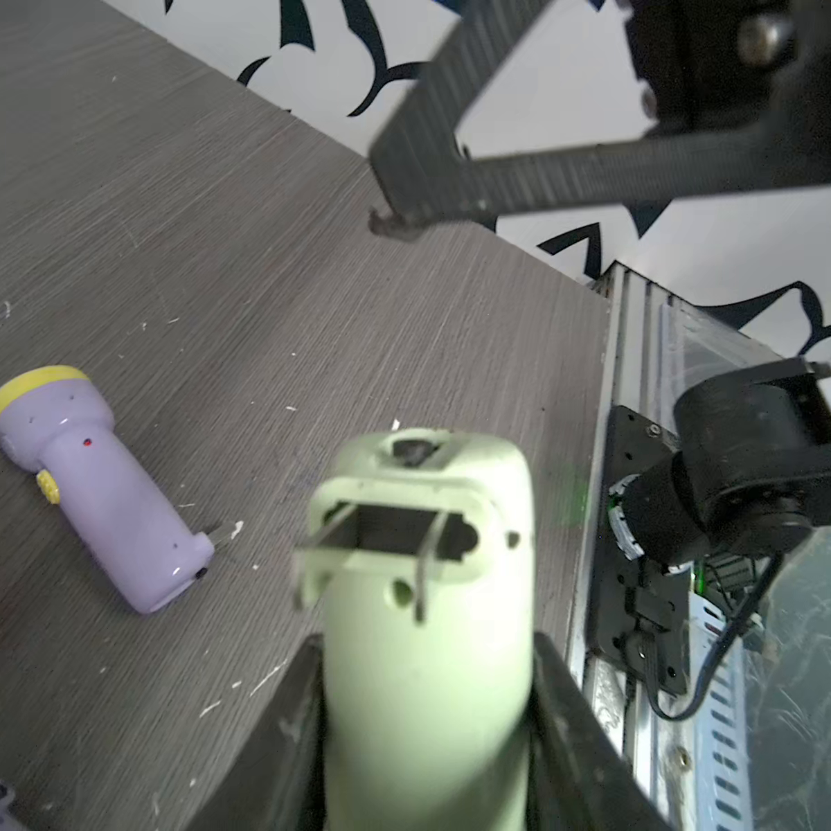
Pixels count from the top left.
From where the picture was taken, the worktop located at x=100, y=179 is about 0.359m away.
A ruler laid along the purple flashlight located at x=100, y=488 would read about 0.127m.
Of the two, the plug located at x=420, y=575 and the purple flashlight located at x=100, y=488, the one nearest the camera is the plug.
